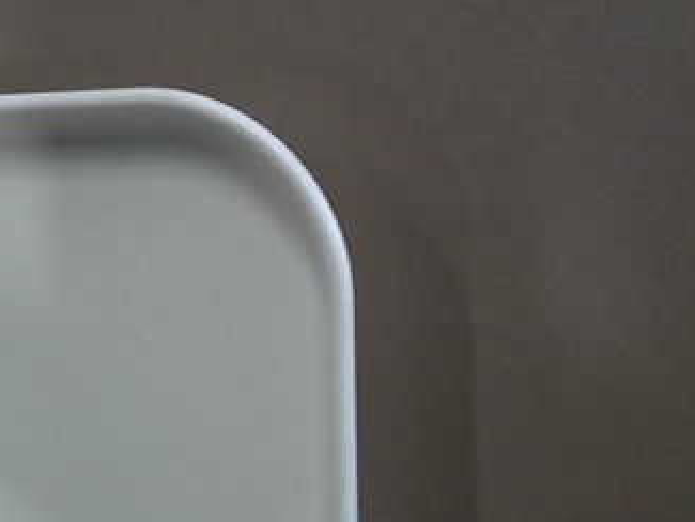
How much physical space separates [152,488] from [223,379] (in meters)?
0.03

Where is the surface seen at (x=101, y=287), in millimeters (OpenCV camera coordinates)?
(-45, 5, 177)

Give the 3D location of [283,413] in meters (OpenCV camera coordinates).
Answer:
(-0.011, 0.026, 0.172)

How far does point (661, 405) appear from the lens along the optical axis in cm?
16.2

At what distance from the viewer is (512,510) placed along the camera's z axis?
0.17 metres

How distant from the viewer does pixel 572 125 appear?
6.30 inches

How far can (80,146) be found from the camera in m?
0.17

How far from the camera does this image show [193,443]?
0.18 meters

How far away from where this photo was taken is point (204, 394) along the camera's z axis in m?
0.17

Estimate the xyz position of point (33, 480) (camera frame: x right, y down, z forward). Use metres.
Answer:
(-0.059, 0.041, 0.183)

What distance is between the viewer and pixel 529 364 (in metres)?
0.17

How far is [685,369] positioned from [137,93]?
9.9 centimetres

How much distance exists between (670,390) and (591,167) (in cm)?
3.7

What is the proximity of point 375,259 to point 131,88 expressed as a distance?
0.05 metres

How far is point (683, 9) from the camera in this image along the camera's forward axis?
0.15 m

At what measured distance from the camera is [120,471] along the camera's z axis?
0.18m

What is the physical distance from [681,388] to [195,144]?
0.09 meters

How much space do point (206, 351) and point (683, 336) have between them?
0.08 meters
